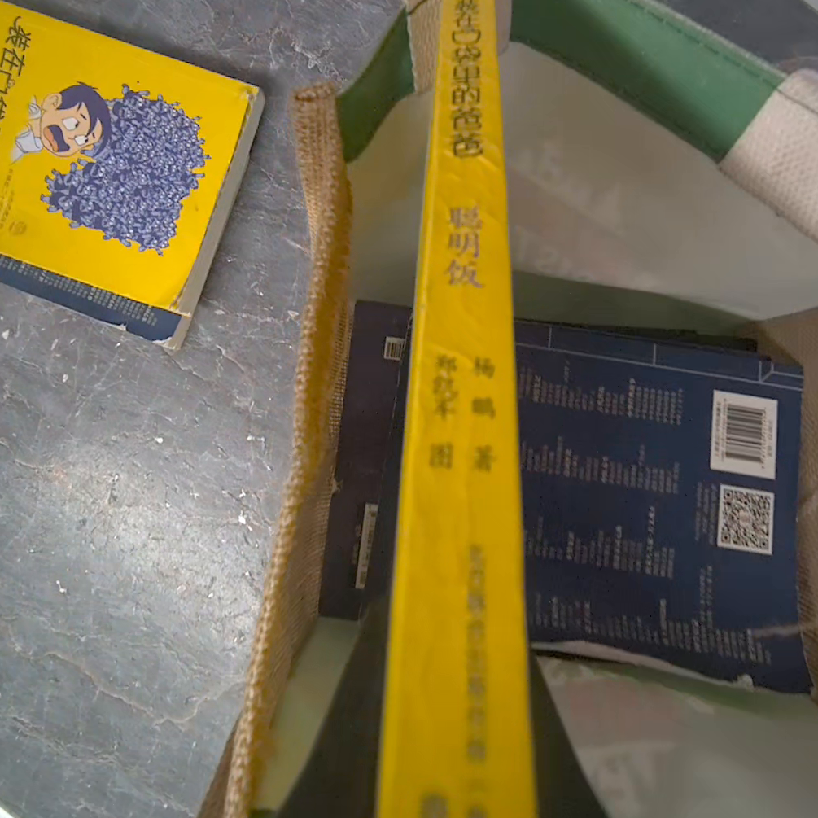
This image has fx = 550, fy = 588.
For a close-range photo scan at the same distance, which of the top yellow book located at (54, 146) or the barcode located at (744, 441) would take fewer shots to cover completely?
The barcode.
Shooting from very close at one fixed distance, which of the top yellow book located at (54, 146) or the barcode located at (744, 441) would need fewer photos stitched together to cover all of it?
The barcode.
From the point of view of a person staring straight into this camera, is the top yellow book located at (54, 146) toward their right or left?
Right.
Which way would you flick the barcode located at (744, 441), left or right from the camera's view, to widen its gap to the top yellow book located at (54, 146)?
Right.
